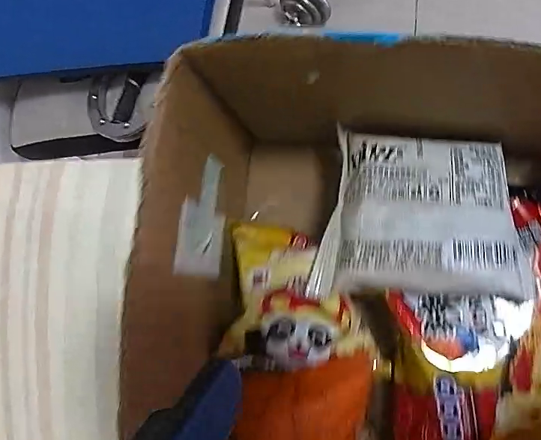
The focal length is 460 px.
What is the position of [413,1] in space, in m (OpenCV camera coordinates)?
(0.343, -0.575, 1.069)

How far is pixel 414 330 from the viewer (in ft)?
0.643

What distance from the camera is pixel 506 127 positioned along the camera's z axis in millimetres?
191

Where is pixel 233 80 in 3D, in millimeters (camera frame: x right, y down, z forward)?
(-17, -58, 188)

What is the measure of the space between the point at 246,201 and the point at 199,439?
17.4 cm

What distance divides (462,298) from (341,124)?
0.334ft

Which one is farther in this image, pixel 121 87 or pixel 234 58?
pixel 121 87

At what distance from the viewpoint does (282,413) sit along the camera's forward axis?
0.628ft

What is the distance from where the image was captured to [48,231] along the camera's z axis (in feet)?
1.029

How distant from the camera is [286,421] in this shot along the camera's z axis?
0.620 ft

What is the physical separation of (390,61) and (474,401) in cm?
15.3

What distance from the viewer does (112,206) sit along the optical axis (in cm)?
30.2

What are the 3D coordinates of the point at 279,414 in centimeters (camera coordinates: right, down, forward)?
(0.1, 8.5, 19.2)

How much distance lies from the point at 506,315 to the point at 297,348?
9.8 cm

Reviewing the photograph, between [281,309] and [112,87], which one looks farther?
[112,87]

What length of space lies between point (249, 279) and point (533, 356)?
140 millimetres

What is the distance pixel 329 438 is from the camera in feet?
0.599

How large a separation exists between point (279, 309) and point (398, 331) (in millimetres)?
56

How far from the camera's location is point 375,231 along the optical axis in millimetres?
191

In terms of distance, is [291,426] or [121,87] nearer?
[291,426]

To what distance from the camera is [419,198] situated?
0.193m
